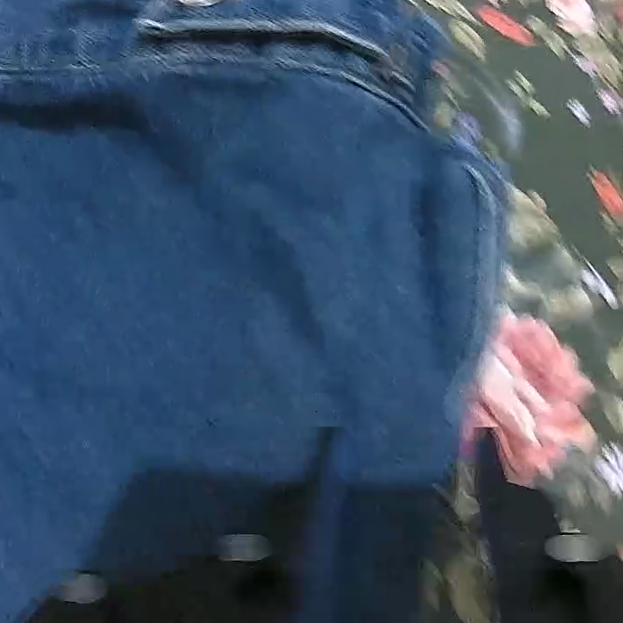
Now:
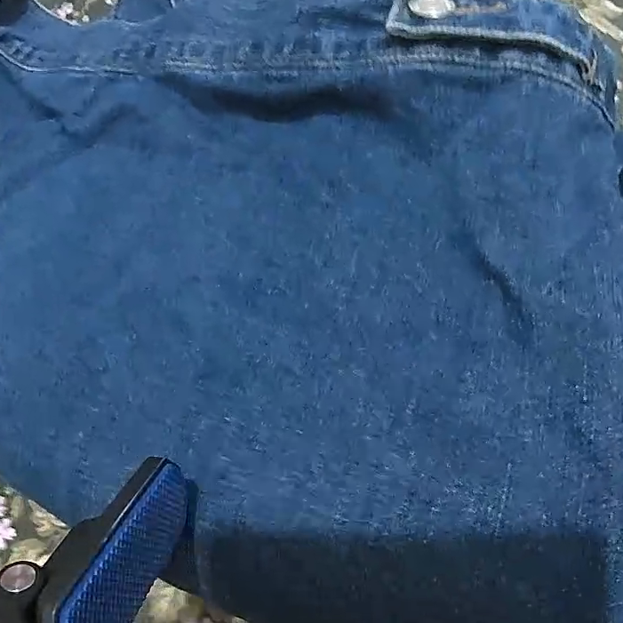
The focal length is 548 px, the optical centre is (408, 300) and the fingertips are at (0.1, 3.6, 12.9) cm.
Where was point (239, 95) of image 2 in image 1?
[3, 103]
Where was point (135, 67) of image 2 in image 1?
out of view
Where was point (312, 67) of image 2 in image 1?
[66, 72]
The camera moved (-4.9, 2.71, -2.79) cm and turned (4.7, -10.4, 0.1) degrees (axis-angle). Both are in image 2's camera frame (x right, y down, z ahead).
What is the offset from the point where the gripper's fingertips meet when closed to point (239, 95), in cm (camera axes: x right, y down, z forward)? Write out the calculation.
In image 1: (3, 103)
Lens distortion: too large to triangulate
Estimated depth ~ 19.6 cm
Right of the camera ~ -6.6 cm
Down from the camera ~ -8.0 cm
From the fingertips = (right, down, depth) - fingertips = (-6.6, -8.0, 19.6) - (0.1, 3.6, 12.9) = (-6.7, -11.6, 6.7) cm
Between the fingers? no
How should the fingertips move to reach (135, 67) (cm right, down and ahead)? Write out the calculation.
In image 1: out of view, so can't triangulate
Estimated depth ~ 20.5 cm
Right of the camera ~ -12.1 cm
Down from the camera ~ -10.4 cm
From the fingertips = (right, down, depth) - fingertips = (-12.1, -10.4, 20.5) - (0.1, 3.6, 12.9) = (-12.2, -14.0, 7.6) cm
Between the fingers? no
